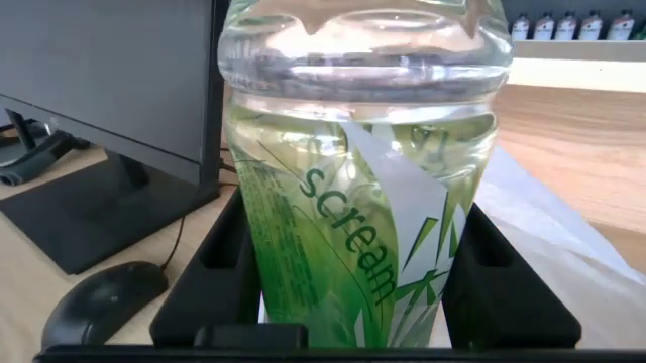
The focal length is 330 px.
Based on this photo, what's the distance between the mouse @ (99, 305) and pixel (520, 96)? No need to be exact. Don't use digits.
Three hundred seventy-eight millimetres

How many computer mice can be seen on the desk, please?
There is one computer mouse on the desk.

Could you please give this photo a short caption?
Gripper holding a bottle above a desk

Which one is closer up, the mouse @ (99, 305) or pixel (522, 96)?
The mouse @ (99, 305)

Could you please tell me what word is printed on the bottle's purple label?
The label is green; it reads "scream".

Give me the direct distance from pixel (577, 144) to pixel (173, 238). No need to be exact. Don't use digits.
Three hundred eighty-seven millimetres

